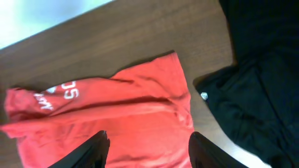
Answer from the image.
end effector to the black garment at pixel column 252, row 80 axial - 10.2 in
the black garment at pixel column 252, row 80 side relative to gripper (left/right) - right
